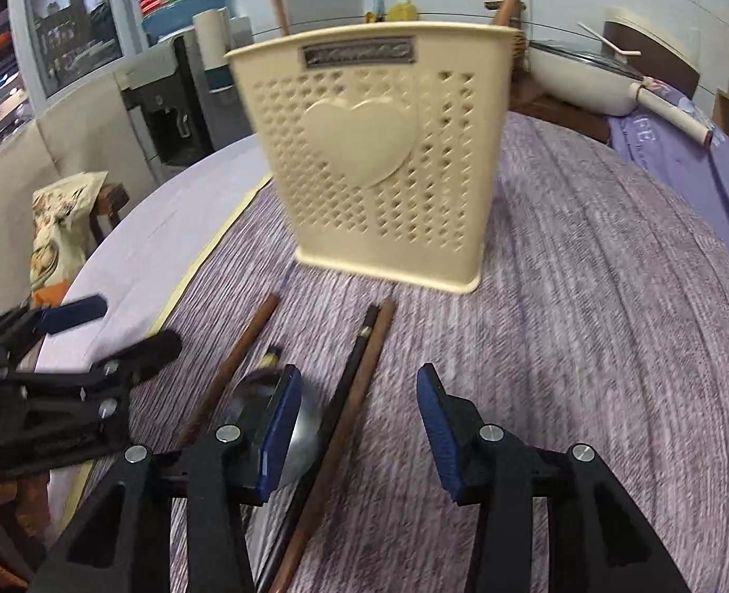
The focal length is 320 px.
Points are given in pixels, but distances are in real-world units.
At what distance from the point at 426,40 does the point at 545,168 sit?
276 mm

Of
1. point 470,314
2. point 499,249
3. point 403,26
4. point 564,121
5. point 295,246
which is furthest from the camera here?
point 564,121

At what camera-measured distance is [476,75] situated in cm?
10.0

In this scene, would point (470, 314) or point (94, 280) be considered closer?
point (470, 314)

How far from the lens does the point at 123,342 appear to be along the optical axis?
199 mm

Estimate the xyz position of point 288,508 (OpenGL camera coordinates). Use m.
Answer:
(-0.035, -0.099, -0.125)

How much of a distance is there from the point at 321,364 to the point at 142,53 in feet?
3.378

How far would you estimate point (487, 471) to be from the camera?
68mm

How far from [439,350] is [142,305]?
0.763 feet

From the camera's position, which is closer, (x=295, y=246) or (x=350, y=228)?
(x=350, y=228)

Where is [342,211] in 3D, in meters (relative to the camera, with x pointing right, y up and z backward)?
(-0.013, 0.050, -0.186)

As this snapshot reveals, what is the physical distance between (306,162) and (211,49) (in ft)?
2.438

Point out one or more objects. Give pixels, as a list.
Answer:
- metal spoon [300,432]

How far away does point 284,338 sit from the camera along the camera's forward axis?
191 mm

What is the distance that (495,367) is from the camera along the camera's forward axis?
16.3 centimetres

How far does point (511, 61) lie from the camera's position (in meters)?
0.093

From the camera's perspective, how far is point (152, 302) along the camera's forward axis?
0.738ft

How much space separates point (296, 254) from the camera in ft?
0.774
